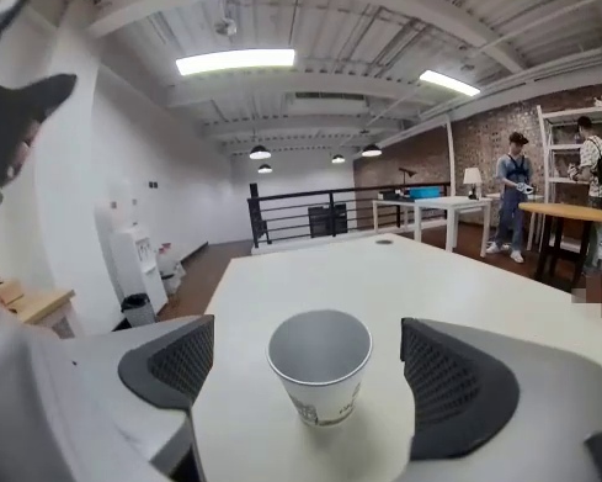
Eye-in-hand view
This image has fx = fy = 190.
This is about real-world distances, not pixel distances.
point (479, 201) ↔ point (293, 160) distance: 188.1 in
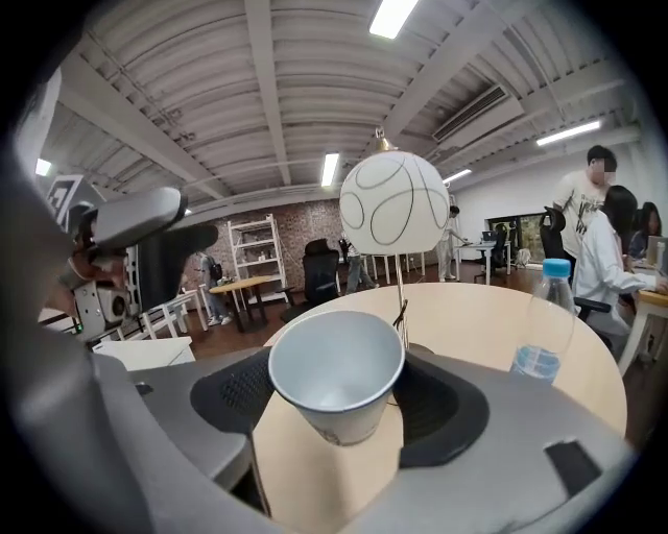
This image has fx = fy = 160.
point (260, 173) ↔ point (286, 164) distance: 35.3 in
